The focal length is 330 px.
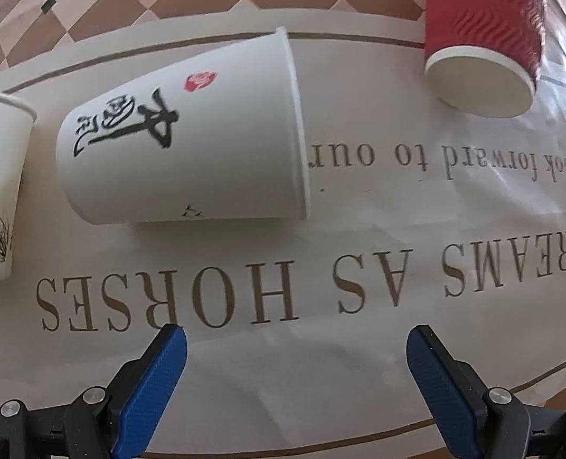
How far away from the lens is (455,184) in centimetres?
16.3

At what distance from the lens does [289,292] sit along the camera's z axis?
151 mm

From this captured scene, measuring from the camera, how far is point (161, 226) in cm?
14.9

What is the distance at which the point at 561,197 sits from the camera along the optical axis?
0.560ft

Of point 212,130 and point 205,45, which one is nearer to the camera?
point 212,130

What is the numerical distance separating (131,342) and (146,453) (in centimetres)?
6.8

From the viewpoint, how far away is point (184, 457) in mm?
139

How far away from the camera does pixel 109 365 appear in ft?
0.463

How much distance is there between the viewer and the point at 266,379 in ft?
0.482

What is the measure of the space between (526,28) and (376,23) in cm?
9.3

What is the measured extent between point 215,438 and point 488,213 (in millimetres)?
198

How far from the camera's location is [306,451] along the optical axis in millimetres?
145

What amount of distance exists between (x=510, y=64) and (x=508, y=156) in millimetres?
79

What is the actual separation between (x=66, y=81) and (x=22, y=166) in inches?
2.24

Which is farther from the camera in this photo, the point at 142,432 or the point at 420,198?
the point at 420,198

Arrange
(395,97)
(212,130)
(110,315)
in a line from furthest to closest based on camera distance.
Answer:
(395,97) > (110,315) > (212,130)

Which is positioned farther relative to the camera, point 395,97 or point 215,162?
point 395,97

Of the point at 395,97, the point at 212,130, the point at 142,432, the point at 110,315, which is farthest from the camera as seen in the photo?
the point at 395,97

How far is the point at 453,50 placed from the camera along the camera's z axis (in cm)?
12.0

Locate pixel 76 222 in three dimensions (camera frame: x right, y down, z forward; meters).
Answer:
(-0.108, -0.005, 0.146)

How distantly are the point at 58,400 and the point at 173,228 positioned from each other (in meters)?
0.127

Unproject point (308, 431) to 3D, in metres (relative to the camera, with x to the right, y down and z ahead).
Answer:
(0.012, 0.105, 0.146)

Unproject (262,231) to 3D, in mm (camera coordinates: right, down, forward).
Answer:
(-10, 1, 153)
